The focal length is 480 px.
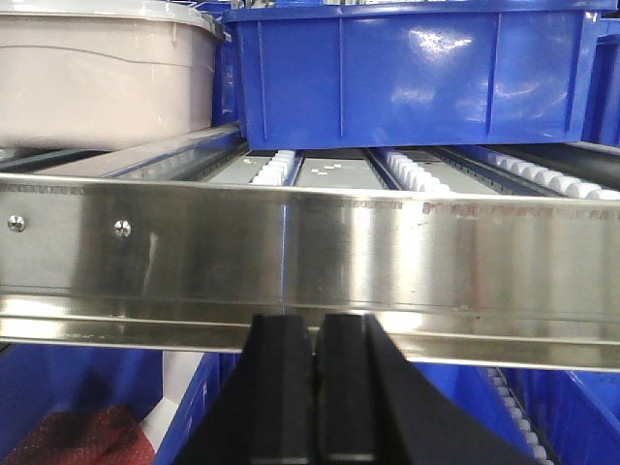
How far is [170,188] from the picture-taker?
0.25 metres

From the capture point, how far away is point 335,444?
0.07 metres

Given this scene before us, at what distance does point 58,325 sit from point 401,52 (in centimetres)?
48.4

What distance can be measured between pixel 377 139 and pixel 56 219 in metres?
0.45

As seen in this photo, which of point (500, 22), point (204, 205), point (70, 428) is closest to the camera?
point (204, 205)

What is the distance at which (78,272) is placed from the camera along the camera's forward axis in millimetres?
262

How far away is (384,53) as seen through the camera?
59.1cm

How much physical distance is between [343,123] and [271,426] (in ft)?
1.88

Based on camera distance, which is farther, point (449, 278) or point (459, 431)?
point (449, 278)

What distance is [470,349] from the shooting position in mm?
272

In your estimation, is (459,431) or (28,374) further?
(28,374)

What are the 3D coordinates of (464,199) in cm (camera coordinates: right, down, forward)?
(7.8, -0.9, 24.2)

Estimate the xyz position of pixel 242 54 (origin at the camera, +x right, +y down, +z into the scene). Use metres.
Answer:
(-0.083, -0.202, 0.599)

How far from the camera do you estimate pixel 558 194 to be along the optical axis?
45.6 centimetres

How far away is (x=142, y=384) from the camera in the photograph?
0.94 m

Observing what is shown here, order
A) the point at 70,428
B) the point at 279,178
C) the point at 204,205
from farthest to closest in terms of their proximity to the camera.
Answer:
the point at 70,428 > the point at 279,178 > the point at 204,205

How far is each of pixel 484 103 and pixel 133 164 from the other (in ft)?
1.48

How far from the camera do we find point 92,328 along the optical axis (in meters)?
0.28

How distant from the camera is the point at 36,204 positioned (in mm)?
252

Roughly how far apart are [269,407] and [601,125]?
30.69 inches

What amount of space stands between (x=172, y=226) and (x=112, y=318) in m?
0.07

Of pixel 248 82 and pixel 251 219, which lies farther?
pixel 248 82

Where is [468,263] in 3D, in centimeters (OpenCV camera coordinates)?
(8.4, 2.5, 25.4)
